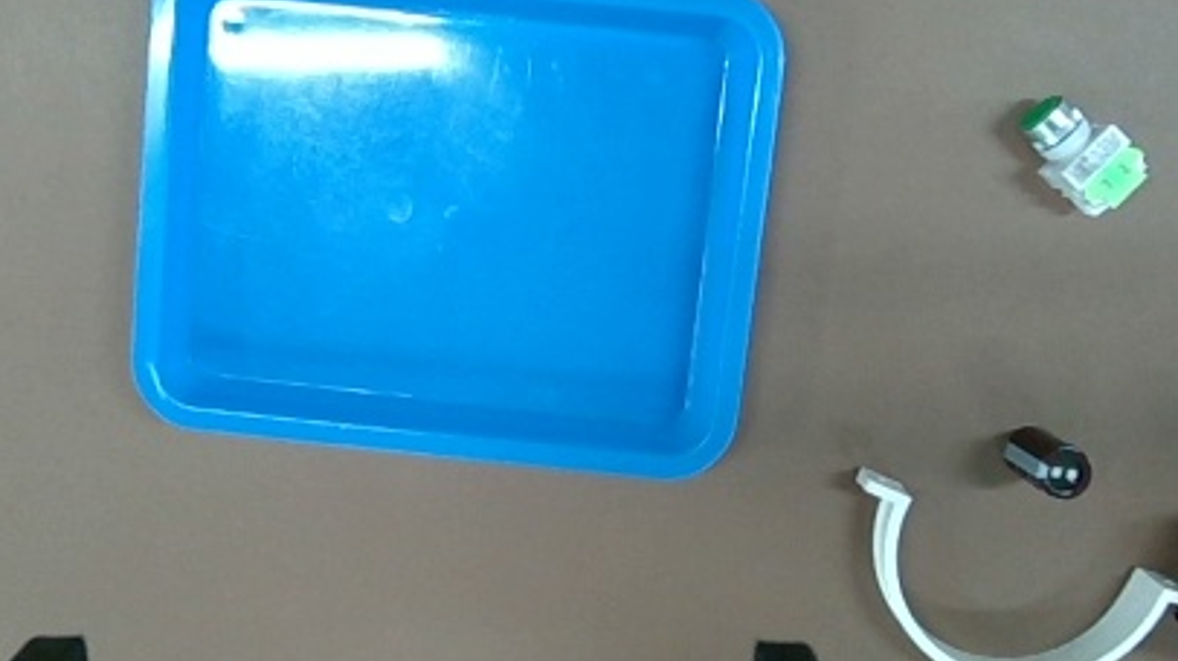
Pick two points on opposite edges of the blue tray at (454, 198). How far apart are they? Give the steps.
Actual size ≈ 33.0 cm
Edge pixels: (143, 176), (758, 239)
Apparent size = sqrt((758 - 143)^2 + (239 - 176)^2) = 618 px
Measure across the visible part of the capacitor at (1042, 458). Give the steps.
Actual size ≈ 4.5 cm
Edge pixels: (1009, 440), (1087, 484)
Apparent size = sqrt((1087 - 1009)^2 + (484 - 440)^2) = 90 px
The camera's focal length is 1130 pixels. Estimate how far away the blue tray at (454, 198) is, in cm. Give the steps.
Distance from the camera = focal length * actual size / apparent size = 1130 * 33.0 / 618 = 60.3 cm
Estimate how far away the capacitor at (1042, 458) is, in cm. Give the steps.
Distance from the camera = focal length * actual size / apparent size = 1130 * 4.5 / 90 = 56.5 cm
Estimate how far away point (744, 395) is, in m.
0.64
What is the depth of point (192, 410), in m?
0.62
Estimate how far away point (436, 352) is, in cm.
63.7
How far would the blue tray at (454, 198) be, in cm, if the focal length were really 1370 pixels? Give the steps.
Distance from the camera = focal length * actual size / apparent size = 1370 * 33.0 / 618 = 73.2 cm
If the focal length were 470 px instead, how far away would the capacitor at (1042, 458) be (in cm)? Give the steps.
Distance from the camera = focal length * actual size / apparent size = 470 * 4.5 / 90 = 23.5 cm
